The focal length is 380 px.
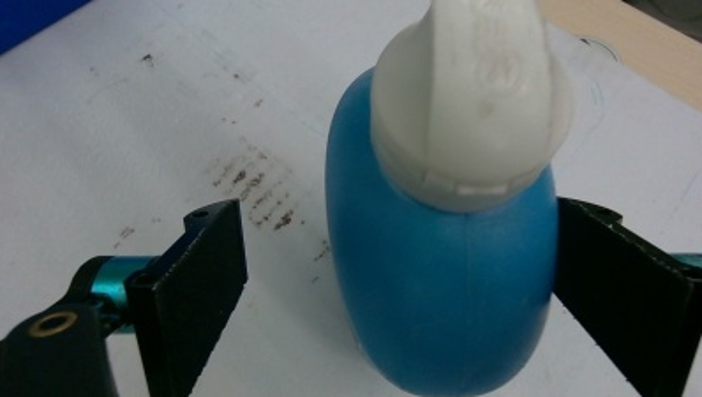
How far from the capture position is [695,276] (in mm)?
63

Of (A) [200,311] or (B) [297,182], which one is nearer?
(A) [200,311]

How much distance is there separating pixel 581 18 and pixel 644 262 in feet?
1.148

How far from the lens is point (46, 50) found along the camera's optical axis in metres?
0.309

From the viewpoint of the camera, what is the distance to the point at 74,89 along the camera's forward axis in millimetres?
294

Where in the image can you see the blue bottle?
[443, 283]

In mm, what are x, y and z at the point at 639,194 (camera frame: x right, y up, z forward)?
(196, 2, 257)

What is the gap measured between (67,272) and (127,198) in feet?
0.187

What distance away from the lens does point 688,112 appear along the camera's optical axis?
28.0 cm

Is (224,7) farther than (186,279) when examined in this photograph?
Yes

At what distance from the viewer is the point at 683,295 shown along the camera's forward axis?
6.2 centimetres

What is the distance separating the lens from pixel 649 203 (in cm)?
25.4

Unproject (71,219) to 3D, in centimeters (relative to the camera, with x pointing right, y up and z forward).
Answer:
(-18.6, -1.4, 25.4)

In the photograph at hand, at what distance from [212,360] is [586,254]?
0.207 meters

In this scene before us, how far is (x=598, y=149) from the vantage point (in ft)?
0.884

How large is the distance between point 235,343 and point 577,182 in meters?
0.245

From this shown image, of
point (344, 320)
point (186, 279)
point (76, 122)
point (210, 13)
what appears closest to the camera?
point (186, 279)

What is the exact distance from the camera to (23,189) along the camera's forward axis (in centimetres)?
26.3
